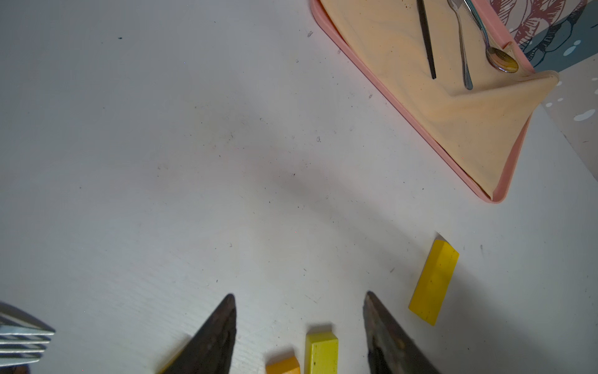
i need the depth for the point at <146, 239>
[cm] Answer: 16.9
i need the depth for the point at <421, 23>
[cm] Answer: 29.3
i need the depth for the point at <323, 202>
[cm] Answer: 22.5
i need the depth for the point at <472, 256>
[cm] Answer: 29.4
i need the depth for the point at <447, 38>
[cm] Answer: 30.9
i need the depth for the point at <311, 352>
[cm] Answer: 19.3
